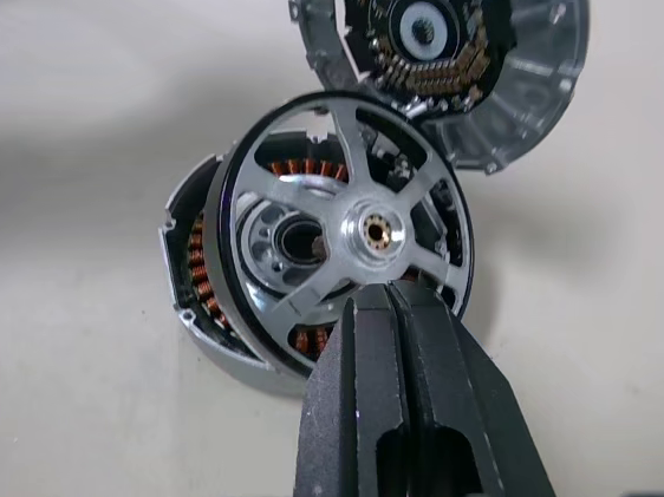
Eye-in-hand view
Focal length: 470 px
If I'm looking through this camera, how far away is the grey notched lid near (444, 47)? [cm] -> It's about 14.0 cm away.
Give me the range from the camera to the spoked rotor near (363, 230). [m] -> 0.123 m.
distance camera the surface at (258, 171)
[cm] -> I'd say 11.6 cm.
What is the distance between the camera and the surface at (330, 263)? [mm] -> It's 111 mm away.
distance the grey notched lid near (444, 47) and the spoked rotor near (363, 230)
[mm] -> Approximately 64 mm.
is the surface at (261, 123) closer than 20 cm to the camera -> Yes
